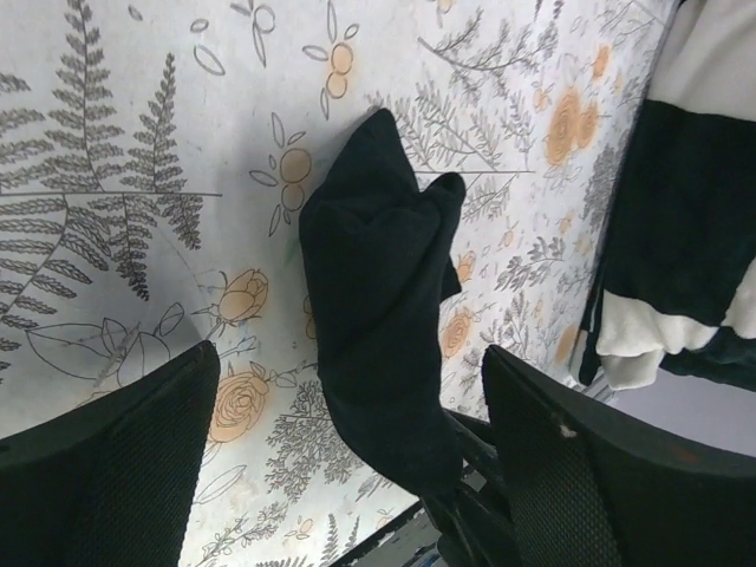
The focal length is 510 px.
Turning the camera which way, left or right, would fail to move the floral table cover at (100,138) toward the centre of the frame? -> right
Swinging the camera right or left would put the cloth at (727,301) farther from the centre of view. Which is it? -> left
